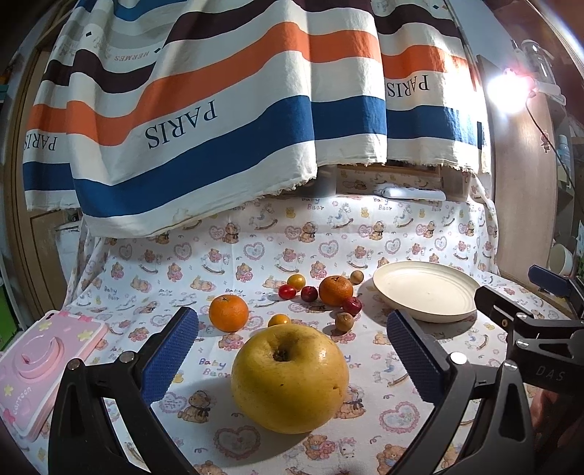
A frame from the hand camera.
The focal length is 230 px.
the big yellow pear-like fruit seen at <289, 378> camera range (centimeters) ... 11
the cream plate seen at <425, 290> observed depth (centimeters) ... 32
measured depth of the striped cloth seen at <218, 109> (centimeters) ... 28
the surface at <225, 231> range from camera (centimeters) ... 37
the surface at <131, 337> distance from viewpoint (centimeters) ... 22
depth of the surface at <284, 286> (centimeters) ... 34
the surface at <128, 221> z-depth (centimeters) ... 27
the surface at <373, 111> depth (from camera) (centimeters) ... 29
